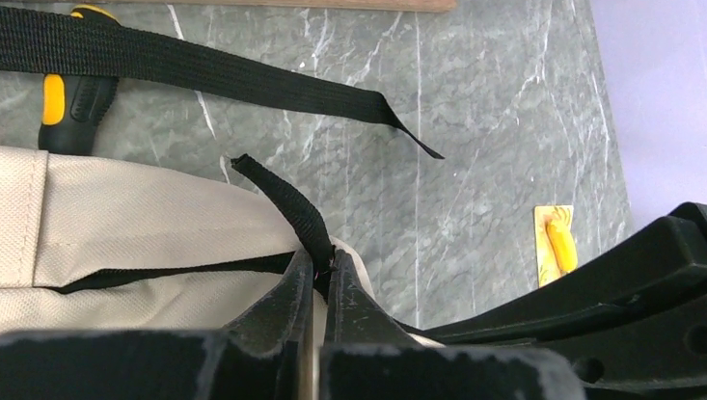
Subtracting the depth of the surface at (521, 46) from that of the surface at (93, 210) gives -12.4 inches.
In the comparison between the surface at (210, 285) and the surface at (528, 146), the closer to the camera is the surface at (210, 285).
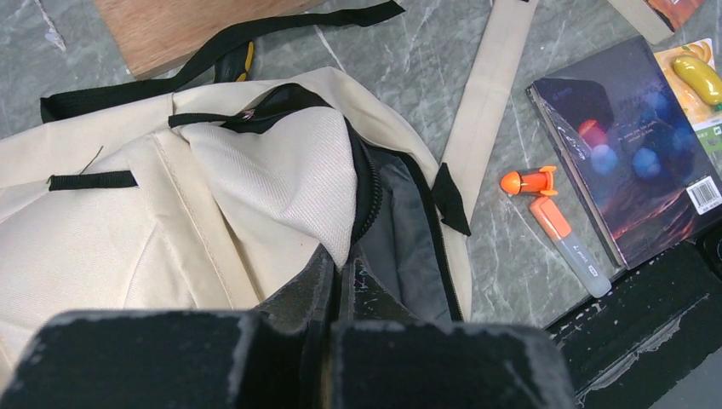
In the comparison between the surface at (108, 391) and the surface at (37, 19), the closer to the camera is the surface at (108, 391).
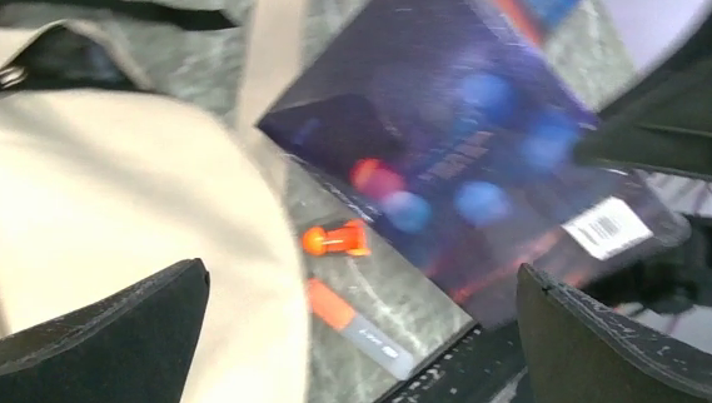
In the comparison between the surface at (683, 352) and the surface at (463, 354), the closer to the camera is the surface at (683, 352).
